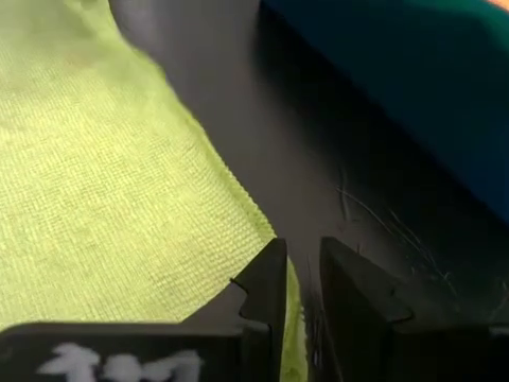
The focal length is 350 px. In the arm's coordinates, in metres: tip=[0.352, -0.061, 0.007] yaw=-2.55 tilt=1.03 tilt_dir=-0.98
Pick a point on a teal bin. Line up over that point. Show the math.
Teal bin: pixel (490, 89)
Where the gripper would land: (298, 276)
Gap right in the image: about 0.061 m
Gap up in the image: about 0.042 m
Image right, in the arm's axes = (cos(yaw), sin(yaw)) = (cos(-2.55), sin(-2.55)) = (-0.830, -0.558)
Image up, in the arm's axes = (-sin(yaw), cos(yaw)) = (0.558, -0.830)
Move = gap right * image right + gap up * image up = 0.061 * (-0.830, -0.558) + 0.042 * (0.558, -0.830) = (-0.027, -0.069) m
Target = tip + move = (0.352, -0.061) + (-0.027, -0.069) = (0.325, -0.130) m
Length of the move = sqrt((-0.027)^2 + (-0.069)^2) = 0.074 m
Lined up already (within 0.02 m)? 0.074 >= 0.02, so no
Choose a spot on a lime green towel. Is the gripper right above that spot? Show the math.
Lime green towel: pixel (99, 224)
Where the gripper would land: (298, 276)
Gap right in the image: about -0.075 m
Gap up in the image: about 0.016 m
Image right, in the arm's axes = (cos(yaw), sin(yaw)) = (cos(-2.55), sin(-2.55)) = (-0.830, -0.558)
Image up, in the arm's axes = (-sin(yaw), cos(yaw)) = (0.558, -0.830)
Move = gap right * image right + gap up * image up = -0.075 * (-0.830, -0.558) + 0.016 * (0.558, -0.830) = (0.071, 0.029) m
Target = tip + move = (0.352, -0.061) + (0.071, 0.029) = (0.423, -0.032) m
Length of the move = sqrt(0.071^2 + 0.029^2) = 0.077 m
Lined up (within 0.02 m)? 0.077 >= 0.02, so no
